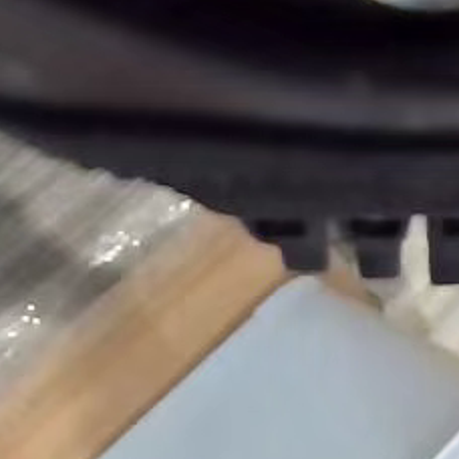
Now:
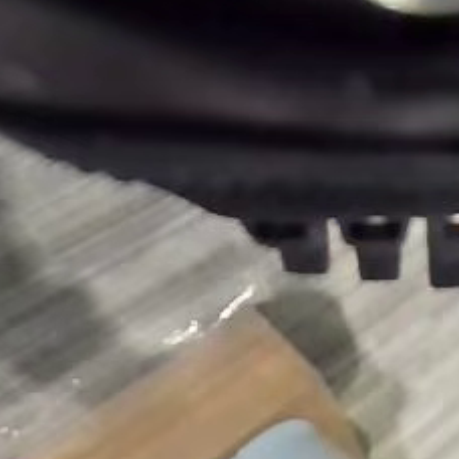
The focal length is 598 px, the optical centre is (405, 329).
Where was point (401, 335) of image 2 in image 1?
hidden
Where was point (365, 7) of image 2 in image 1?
moved
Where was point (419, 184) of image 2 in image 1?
on the gripper
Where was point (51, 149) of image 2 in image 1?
on the gripper
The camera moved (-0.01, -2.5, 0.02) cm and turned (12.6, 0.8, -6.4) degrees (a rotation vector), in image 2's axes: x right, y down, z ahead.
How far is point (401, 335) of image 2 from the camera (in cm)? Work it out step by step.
Same point in image 1: hidden, so can't triangulate
Estimated depth ≈ 102.2 cm
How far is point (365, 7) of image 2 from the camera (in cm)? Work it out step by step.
Same point in image 1: it moved, so can't triangulate
Estimated depth ≈ 4.5 cm
